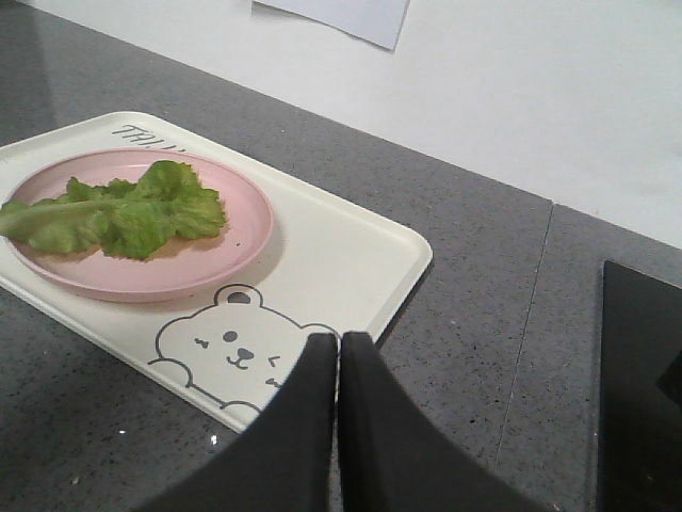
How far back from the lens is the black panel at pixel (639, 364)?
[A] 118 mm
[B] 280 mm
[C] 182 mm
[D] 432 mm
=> D
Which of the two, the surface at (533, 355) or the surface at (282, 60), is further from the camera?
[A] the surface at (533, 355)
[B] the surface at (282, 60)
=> B
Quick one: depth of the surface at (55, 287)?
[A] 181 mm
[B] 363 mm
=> B
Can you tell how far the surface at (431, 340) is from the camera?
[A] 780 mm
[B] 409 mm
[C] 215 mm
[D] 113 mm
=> B
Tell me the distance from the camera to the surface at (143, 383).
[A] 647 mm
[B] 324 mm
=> B
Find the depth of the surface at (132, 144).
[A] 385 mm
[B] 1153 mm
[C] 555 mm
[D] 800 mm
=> C
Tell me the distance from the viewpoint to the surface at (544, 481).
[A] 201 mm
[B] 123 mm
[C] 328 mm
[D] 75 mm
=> C
